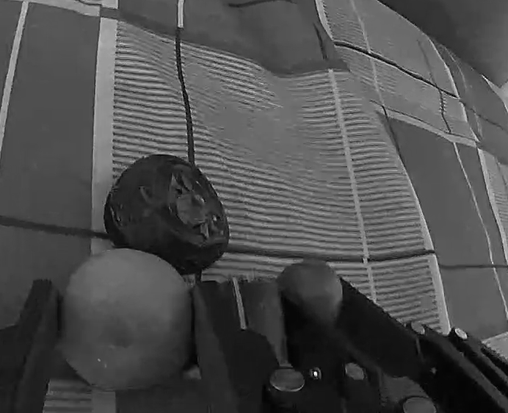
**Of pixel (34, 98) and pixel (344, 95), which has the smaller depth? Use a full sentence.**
Of pixel (34, 98) and pixel (344, 95), the lower depth value goes to pixel (34, 98).

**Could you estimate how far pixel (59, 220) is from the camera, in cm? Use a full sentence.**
The camera is separated from pixel (59, 220) by 14.0 centimeters.

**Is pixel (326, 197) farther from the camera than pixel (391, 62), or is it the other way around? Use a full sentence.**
Given pixel (326, 197) and pixel (391, 62), the farther one from the lens is pixel (391, 62).

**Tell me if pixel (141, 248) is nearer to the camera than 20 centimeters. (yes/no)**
Yes

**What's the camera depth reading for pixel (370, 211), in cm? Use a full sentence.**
Relative to the camera, pixel (370, 211) sits at a depth of 23.0 centimeters.

